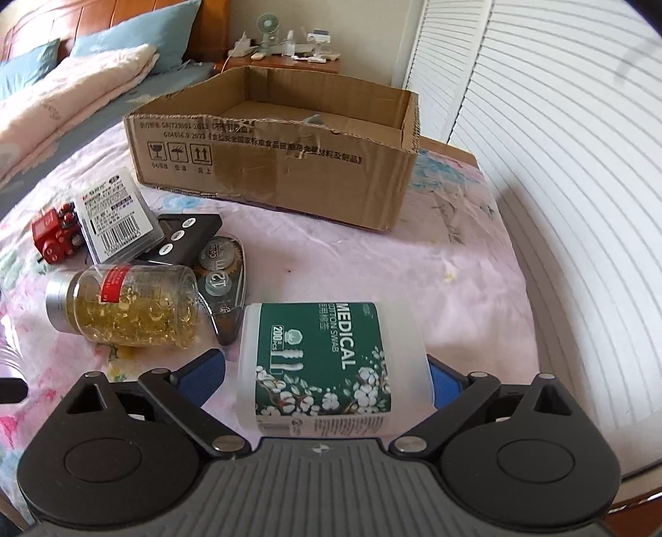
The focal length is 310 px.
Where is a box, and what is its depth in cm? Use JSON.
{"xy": [231, 136], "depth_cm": 20.5}
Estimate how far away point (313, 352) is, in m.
0.13
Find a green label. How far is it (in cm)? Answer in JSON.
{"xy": [320, 355], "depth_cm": 12.7}
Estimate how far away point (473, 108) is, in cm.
55.8
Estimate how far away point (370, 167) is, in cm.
20.0
